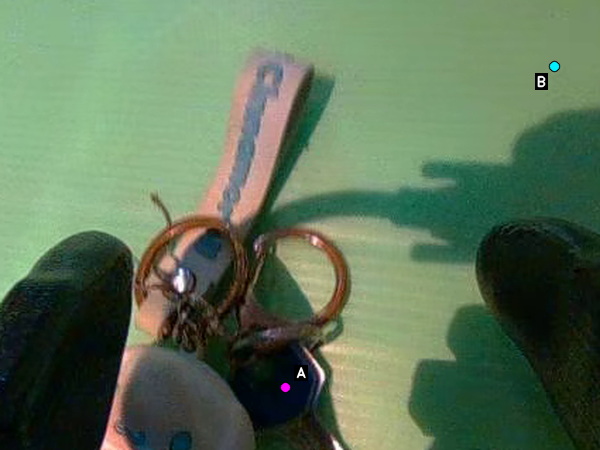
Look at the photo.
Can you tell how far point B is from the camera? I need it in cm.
11.8 cm
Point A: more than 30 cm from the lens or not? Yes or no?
no
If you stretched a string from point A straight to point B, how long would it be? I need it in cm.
8.4 cm
